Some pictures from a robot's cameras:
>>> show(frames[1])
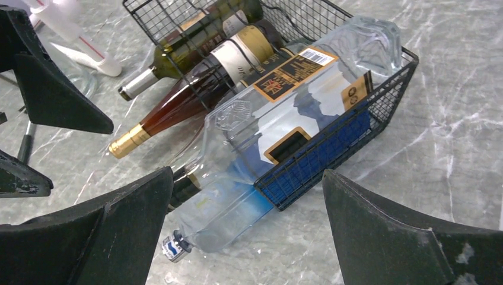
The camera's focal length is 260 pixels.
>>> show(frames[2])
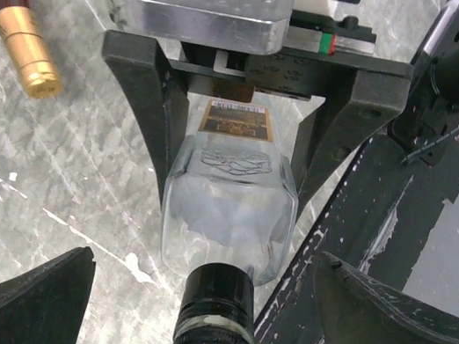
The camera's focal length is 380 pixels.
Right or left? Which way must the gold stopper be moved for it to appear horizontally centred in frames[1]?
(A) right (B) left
(A) right

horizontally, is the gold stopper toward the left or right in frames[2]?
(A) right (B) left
(B) left

